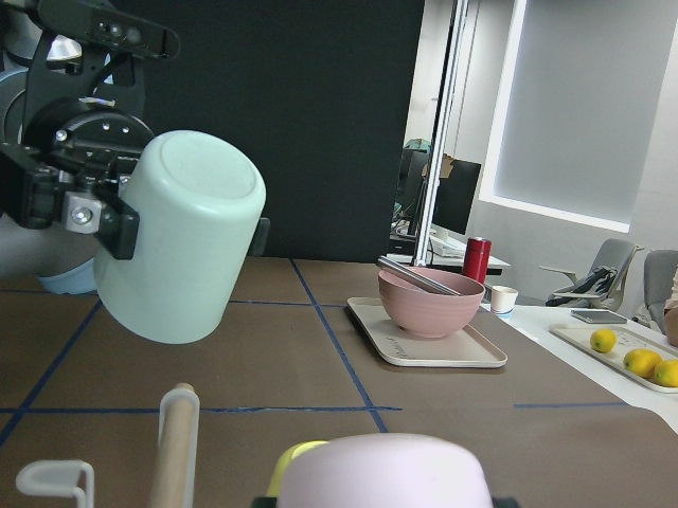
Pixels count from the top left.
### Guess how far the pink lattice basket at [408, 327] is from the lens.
The camera can't see the pink lattice basket from here.

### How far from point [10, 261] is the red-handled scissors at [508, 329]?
This photo doesn't show any red-handled scissors.

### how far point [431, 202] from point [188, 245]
47.7 inches

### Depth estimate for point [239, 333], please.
31.9 inches

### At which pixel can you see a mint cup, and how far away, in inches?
[179, 233], 10.1 inches

